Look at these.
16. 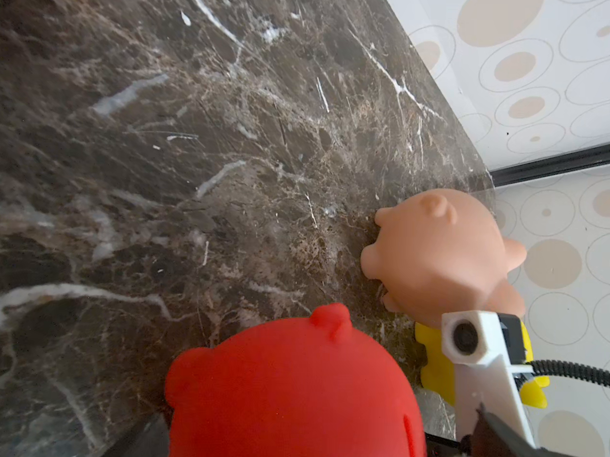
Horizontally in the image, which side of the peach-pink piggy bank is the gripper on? Left
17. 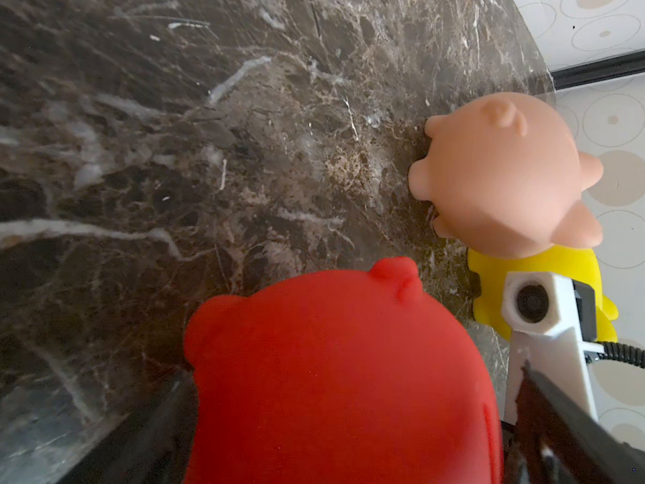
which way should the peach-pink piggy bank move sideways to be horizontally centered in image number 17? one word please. Left
